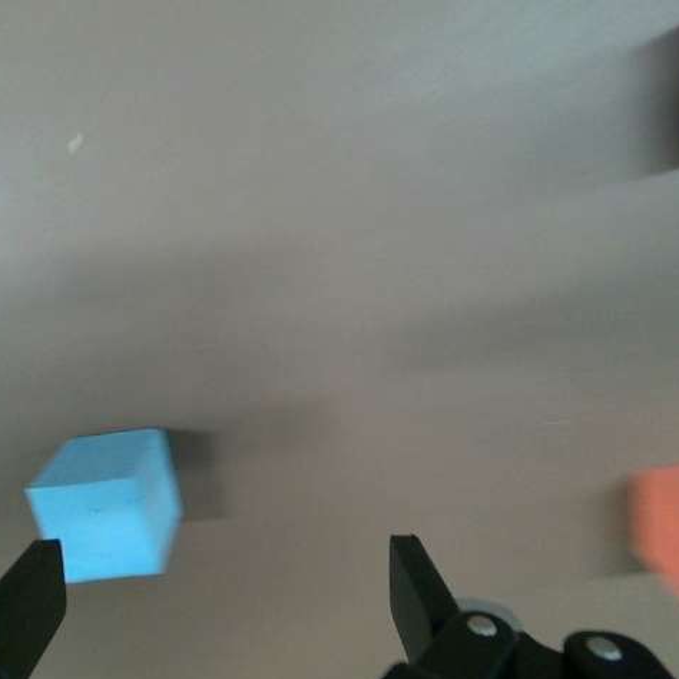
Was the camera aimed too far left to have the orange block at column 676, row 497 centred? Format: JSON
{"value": "yes"}
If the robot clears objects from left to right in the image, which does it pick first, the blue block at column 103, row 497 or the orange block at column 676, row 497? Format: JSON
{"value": "the blue block"}
